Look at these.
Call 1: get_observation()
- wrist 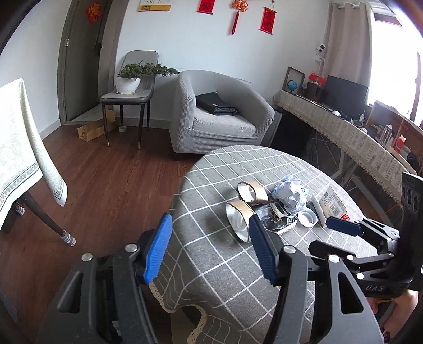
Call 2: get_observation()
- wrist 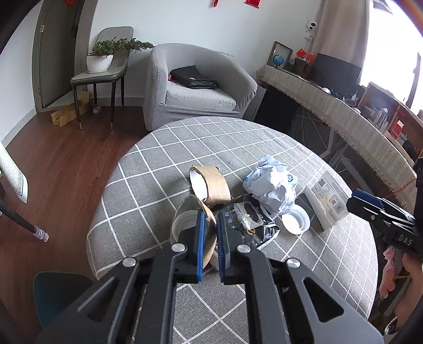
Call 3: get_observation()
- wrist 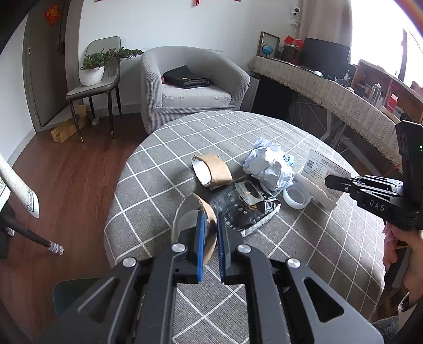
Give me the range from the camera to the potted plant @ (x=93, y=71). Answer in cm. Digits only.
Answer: 75.7
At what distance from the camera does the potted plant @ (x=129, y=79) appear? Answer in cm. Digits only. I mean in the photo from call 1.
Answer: 98.3
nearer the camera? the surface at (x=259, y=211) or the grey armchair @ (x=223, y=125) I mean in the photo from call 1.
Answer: surface at (x=259, y=211)
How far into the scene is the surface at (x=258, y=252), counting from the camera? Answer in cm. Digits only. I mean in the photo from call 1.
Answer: 8.8
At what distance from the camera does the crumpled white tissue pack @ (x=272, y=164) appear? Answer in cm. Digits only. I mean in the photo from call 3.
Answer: 15.8
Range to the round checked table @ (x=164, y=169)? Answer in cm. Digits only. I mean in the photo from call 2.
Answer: 18.7
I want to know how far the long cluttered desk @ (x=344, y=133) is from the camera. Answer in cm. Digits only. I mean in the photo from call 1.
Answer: 75.4
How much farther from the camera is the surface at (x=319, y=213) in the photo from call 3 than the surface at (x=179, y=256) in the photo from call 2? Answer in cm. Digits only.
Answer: 10.9
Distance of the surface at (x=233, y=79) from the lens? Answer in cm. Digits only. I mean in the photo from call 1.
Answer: 131.8
